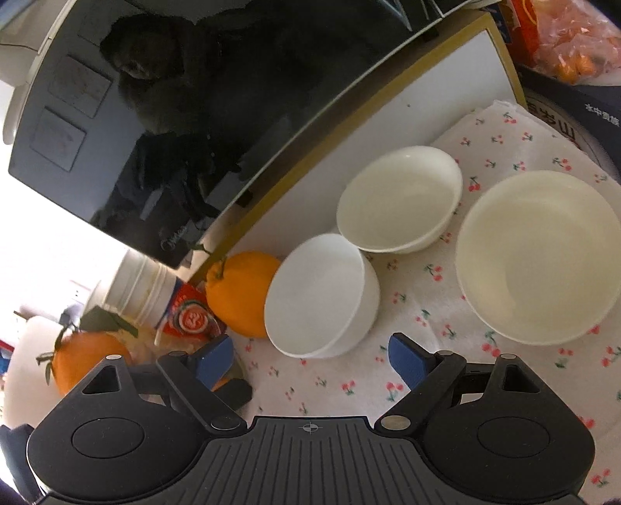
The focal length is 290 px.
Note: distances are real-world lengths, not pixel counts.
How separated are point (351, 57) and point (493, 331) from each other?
230 mm

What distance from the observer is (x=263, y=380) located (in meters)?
0.30

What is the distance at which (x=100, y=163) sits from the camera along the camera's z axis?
194 mm

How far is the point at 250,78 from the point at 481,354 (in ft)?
0.86

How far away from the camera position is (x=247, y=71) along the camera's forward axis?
17.9cm

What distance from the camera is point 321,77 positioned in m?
0.19

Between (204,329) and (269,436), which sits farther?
(204,329)

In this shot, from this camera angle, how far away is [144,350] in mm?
266

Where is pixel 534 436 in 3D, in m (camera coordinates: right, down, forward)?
(0.049, 0.037, 0.041)

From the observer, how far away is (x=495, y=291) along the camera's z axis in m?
0.17

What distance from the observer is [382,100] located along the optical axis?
0.25m

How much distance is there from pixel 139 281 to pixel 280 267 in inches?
6.74

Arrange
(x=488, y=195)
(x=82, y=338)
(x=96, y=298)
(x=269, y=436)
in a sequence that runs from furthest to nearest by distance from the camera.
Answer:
(x=96, y=298) → (x=82, y=338) → (x=488, y=195) → (x=269, y=436)

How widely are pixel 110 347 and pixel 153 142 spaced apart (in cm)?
20.0

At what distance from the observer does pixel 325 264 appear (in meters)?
0.27

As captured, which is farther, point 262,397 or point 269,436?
point 262,397

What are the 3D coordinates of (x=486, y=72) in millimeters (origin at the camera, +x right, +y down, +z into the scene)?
(201, -224, 231)

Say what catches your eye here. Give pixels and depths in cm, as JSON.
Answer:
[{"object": "orange", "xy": [243, 295], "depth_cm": 27.3}, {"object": "white bowl", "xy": [322, 295], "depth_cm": 27.0}, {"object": "large cream bowl", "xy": [540, 256], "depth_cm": 16.0}, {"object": "small cream bowl", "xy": [400, 198], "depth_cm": 26.7}, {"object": "microwave", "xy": [186, 117], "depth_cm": 19.3}]
